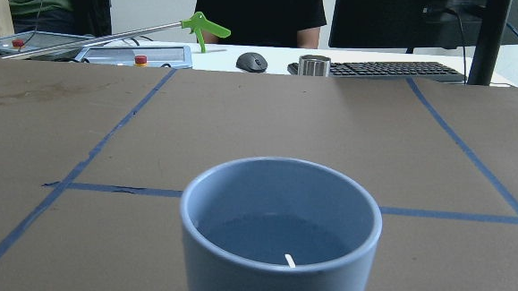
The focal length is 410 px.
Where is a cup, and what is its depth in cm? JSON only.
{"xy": [280, 232], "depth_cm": 20.4}
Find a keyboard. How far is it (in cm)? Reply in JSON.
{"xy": [433, 71], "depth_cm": 109.7}
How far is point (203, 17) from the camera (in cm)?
123.6
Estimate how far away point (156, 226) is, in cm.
32.2
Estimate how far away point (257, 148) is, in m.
0.46
